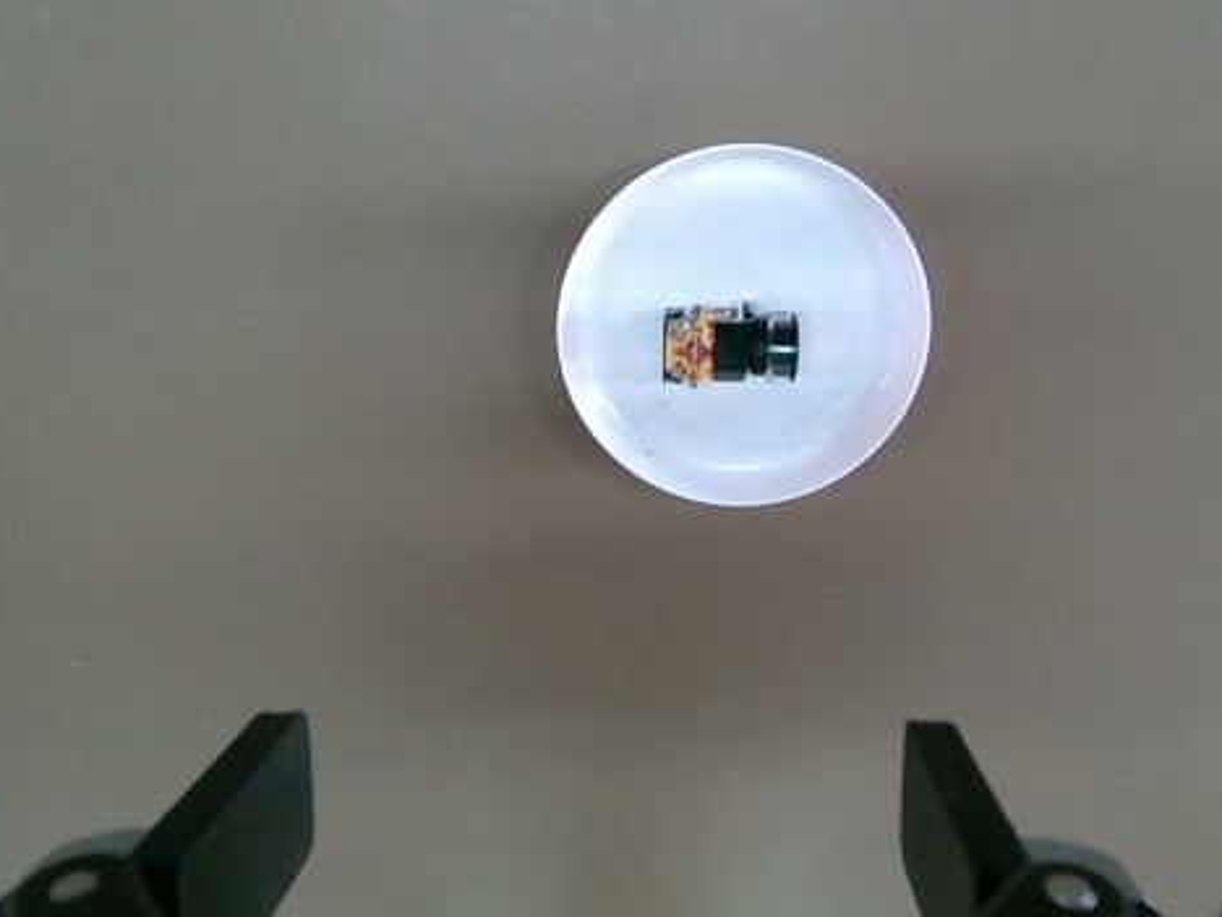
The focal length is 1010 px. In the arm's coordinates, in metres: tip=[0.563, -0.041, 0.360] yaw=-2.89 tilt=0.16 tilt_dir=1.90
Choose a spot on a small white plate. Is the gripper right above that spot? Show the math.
Small white plate: at (755, 223)
Going straight down, the gripper lands at: (644, 301)
Offset right in the image ≈ 0.055 m
Offset up in the image ≈ 0.038 m
Image right, in the arm's axes = (cos(yaw), sin(yaw)) = (cos(-2.89), sin(-2.89)) = (-0.969, -0.249)
Image up, in the arm's axes = (-sin(yaw), cos(yaw)) = (0.249, -0.969)
Move = offset right × image right + offset up × image up = 0.055 × (-0.969, -0.249) + 0.038 × (0.249, -0.969) = (-0.044, -0.051) m
New position = tip + move = (0.563, -0.041) + (-0.044, -0.051) = (0.519, -0.092) m
Length of the move = √((-0.044)² + (-0.051)²) = 0.067 m
Lined up (within 0.02 m)? 0.067 ≥ 0.02, so no
